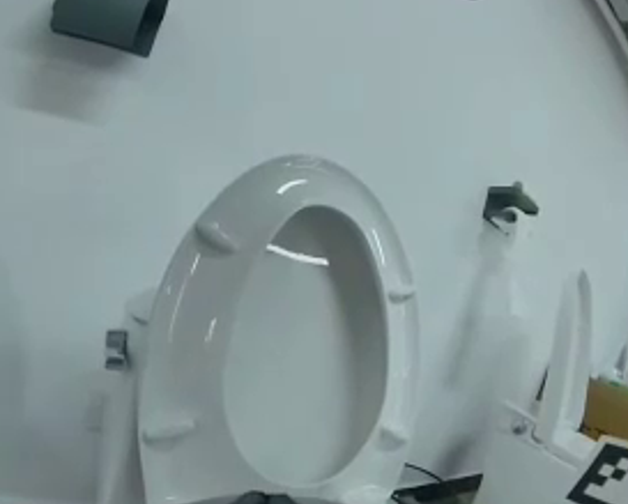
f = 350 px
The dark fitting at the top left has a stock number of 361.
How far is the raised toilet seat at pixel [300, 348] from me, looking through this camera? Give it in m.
0.415
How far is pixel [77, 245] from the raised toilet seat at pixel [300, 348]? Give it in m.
0.409
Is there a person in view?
No, nobody is visible.
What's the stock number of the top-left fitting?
It's 361.
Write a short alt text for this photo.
A white toilet with its seat raised stands against a pale wall with dark fittings.
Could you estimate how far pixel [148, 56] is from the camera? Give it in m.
0.548
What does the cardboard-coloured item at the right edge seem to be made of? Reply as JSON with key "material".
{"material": "cardboard"}
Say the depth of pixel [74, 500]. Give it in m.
0.480
